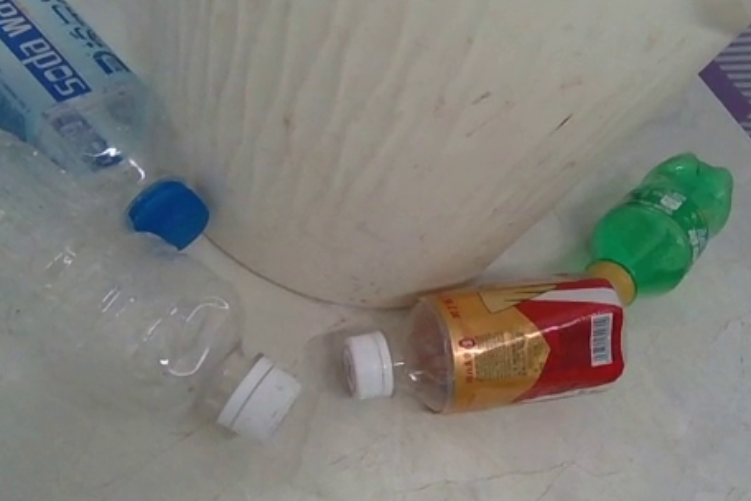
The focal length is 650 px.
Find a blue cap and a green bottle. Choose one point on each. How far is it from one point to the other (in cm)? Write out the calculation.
Blue cap: pixel (168, 210), depth ≈ 27.9 cm
Green bottle: pixel (648, 243), depth ≈ 37.5 cm
Gap across the image ≈ 24.4 cm
Depth gap = 37.5 - 27.9 = 9.6 cm
Total distance = √(gap across the image² + depth gap²) = √(24.4² + 9.6²) = 26.2 cm
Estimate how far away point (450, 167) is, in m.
0.237
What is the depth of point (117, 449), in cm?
25.9
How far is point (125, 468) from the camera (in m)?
0.257
